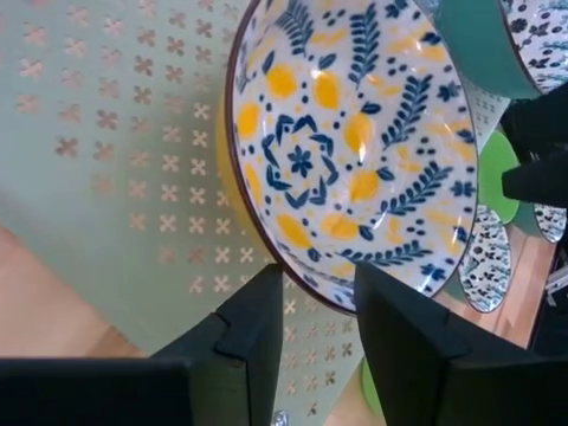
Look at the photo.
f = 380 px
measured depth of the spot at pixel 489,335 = 0.065 m
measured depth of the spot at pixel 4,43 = 0.114 m
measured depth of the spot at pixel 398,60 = 0.164 m
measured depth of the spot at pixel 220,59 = 0.158 m
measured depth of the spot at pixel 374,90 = 0.171 m
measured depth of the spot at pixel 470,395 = 0.052 m
